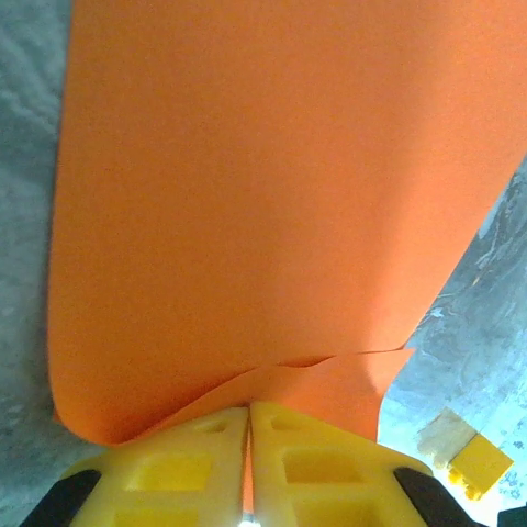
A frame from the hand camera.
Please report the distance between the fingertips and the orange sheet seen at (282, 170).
about 5.7 centimetres
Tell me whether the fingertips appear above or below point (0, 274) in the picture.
below
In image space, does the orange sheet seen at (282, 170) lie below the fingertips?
no
